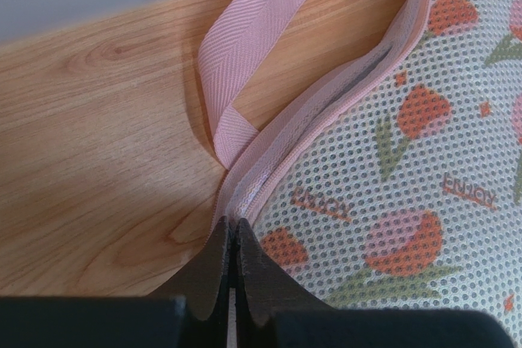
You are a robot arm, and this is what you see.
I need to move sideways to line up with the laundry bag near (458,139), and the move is 3.7 inches right.
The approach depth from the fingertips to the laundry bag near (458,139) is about 1.4 inches.
